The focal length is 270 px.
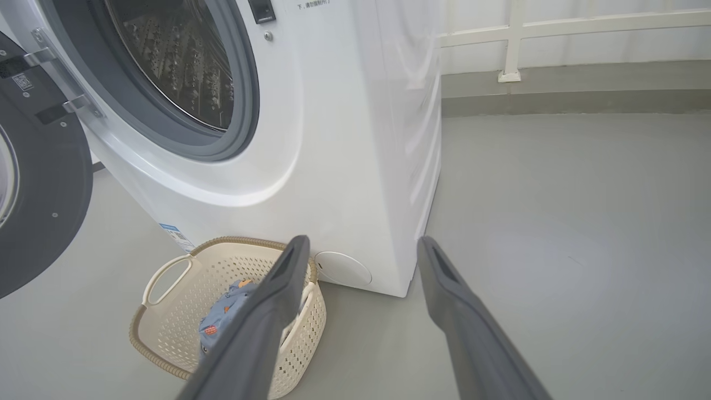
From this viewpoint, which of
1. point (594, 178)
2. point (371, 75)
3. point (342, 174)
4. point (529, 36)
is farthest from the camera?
point (529, 36)

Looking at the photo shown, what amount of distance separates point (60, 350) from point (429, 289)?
92.4 cm

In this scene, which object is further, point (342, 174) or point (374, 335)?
point (374, 335)

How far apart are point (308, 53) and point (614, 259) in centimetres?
60.7

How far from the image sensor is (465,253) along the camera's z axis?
0.562m

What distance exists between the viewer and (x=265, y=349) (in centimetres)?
6.7

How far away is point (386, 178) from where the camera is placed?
0.321m

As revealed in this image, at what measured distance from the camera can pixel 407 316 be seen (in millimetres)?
491

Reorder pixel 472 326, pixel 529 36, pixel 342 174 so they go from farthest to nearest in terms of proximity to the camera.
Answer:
pixel 529 36
pixel 342 174
pixel 472 326

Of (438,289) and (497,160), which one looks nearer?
(438,289)

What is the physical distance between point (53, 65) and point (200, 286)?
1.391 ft

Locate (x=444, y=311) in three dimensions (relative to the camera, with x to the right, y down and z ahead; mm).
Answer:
(27, 27, 82)

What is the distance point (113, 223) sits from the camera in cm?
99.4

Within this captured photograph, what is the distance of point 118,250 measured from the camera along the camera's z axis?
0.859m

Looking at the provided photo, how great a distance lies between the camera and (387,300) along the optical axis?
52.2 centimetres

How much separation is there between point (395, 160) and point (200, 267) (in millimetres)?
441

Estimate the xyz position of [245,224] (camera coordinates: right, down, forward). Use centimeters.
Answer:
(-19.8, 0.3, 49.6)

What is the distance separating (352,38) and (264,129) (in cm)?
17.5

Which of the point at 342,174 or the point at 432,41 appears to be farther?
the point at 432,41

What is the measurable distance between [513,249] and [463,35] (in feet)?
2.718

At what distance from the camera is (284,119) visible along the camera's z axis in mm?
328

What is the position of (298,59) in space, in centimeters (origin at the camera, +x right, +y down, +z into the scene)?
(-5.2, -15.3, 25.5)

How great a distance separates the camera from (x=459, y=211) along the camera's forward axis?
2.142ft
